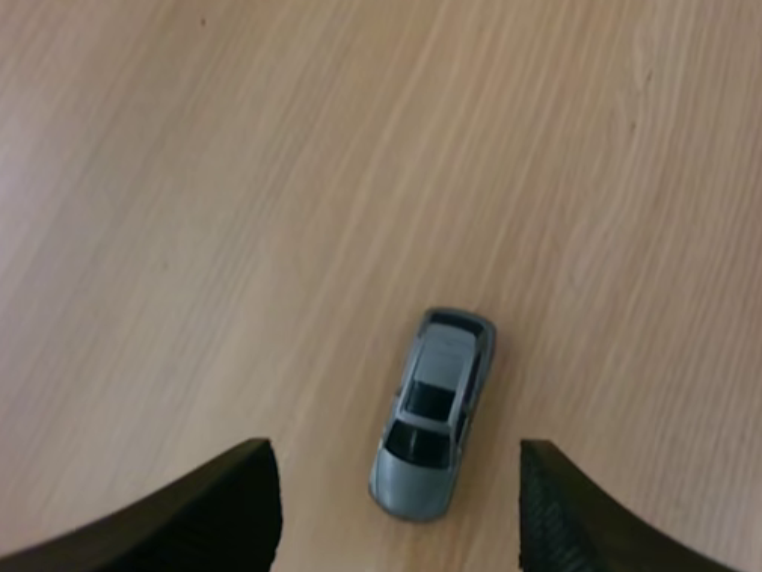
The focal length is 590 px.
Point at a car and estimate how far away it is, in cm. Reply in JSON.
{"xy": [432, 412], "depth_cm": 17.9}
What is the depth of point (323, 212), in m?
0.215
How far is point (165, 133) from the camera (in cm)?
22.4
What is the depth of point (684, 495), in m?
0.191
